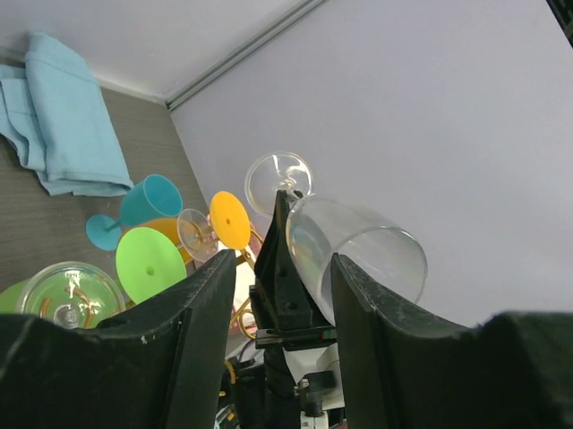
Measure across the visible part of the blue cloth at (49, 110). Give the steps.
Physical size: about 27.4 cm
Endpoints: (28, 49), (79, 194)
Size in pixels = sqrt((79 - 28)^2 + (194 - 49)^2) = 154 px
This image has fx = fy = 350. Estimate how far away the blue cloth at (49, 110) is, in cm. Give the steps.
Depth = focal length * physical size / size in pixels = 350 * 27.4 / 154 = 62.3 cm
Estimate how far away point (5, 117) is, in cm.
57.7
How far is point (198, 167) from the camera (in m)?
1.052
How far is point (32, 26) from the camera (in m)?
0.654
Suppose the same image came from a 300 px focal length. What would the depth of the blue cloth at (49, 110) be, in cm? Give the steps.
Depth = focal length * physical size / size in pixels = 300 * 27.4 / 154 = 53.4 cm
